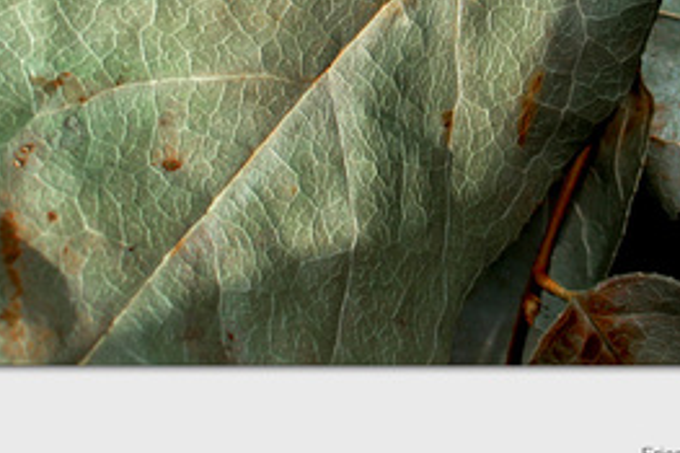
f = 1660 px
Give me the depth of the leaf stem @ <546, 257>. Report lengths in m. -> The depth of the leaf stem @ <546, 257> is 0.186 m.
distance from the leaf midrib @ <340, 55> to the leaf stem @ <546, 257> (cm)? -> The straight-line distance between the leaf midrib @ <340, 55> and the leaf stem @ <546, 257> is 3.9 cm.
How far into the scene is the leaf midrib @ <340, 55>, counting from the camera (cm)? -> The leaf midrib @ <340, 55> has a depth from the camera of 16.5 cm.
